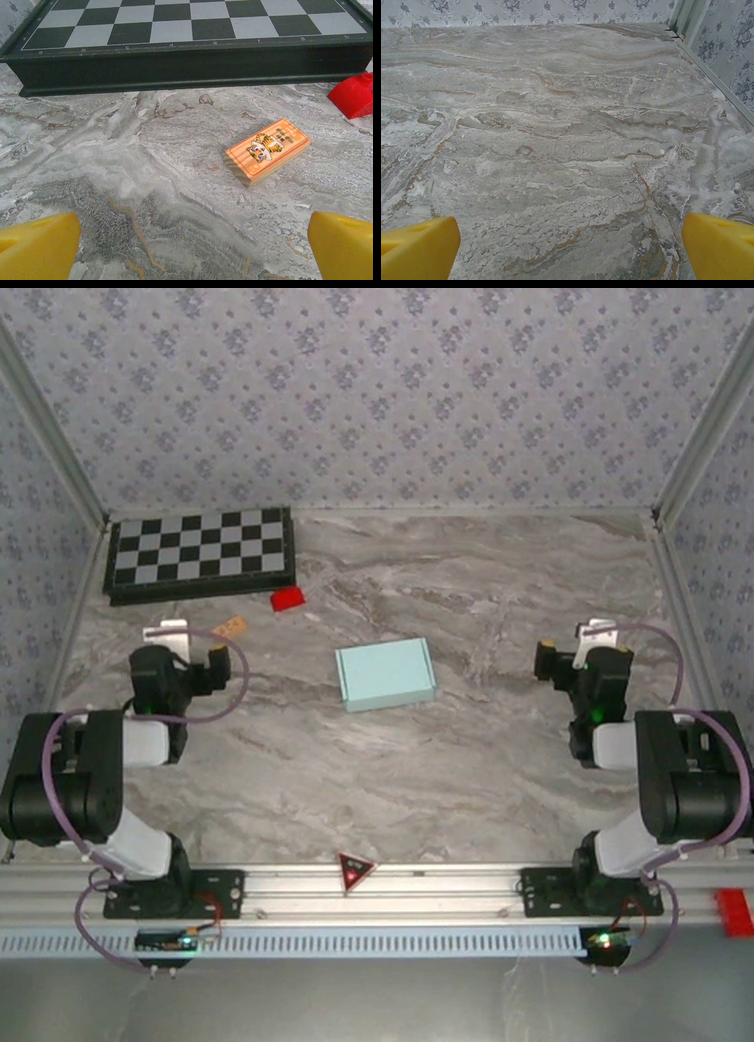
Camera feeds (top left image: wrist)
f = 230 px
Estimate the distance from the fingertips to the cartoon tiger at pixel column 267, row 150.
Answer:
0.096 meters in a straight line.
